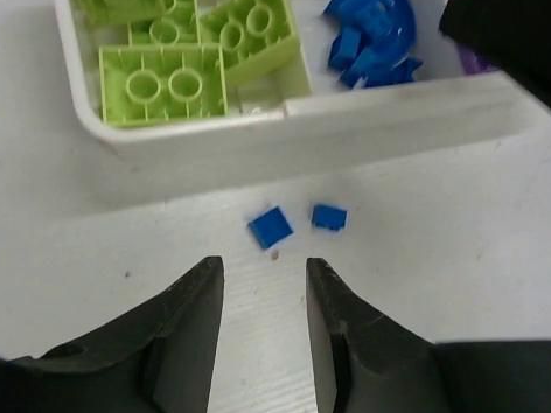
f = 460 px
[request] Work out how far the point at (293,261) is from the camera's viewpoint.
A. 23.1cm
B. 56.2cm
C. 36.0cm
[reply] A.
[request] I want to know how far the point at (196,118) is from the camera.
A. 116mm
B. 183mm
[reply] B.
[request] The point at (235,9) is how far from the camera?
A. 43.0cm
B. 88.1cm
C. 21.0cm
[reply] C.
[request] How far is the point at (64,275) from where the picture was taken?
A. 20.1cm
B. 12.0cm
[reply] A.
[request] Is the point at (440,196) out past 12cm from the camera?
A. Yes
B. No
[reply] A.
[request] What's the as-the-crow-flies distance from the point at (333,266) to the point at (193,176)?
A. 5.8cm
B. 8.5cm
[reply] B.
